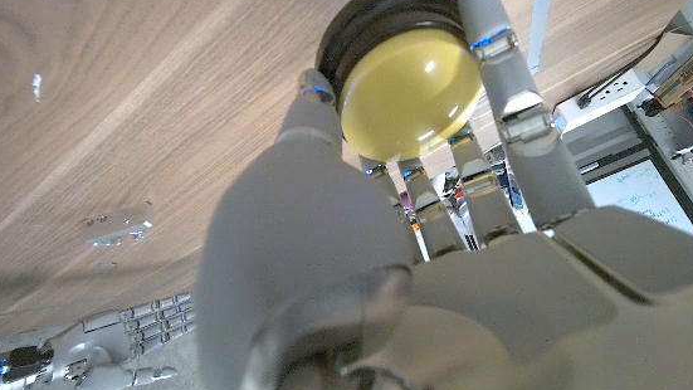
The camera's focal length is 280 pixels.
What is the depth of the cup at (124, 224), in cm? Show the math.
Actual span ≈ 9.8 cm
Endpoints: (79, 234), (153, 219)
Span in pixels = √((153 − 79)² + (234 − 219)²) = 76 px
Distance from the camera = focal length × actual span / span in pixels = 280 × 9.8 / 76 = 36.1 cm
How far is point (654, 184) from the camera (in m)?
1.696
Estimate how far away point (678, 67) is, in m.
1.350
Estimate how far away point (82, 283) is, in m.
0.549
